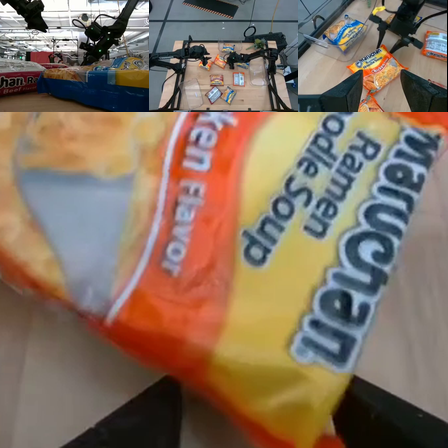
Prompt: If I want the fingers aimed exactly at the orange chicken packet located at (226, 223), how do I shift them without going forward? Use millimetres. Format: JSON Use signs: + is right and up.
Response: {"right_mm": -8, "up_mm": 42}

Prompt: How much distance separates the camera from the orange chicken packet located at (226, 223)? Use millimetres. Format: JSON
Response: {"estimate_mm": 97}

